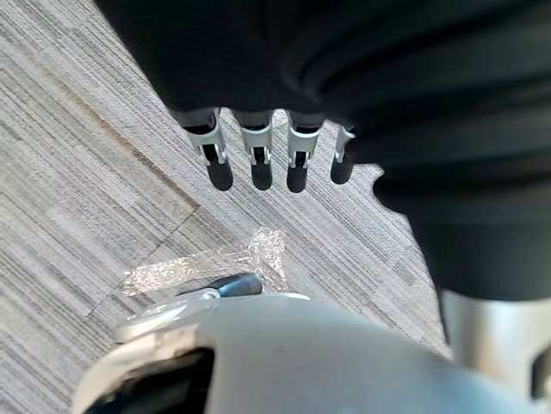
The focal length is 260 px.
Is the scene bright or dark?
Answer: The scene is brightly lit, though the black parts look very dark.
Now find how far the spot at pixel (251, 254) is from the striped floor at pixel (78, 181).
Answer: The vector from the striped floor at pixel (78, 181) to the spot at pixel (251, 254) has a length of 35.5 cm.
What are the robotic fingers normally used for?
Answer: Gripping and holding things
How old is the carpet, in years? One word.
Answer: Unknown
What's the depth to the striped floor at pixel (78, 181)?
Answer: The striped floor at pixel (78, 181) sits 49.3 cm from the camera.
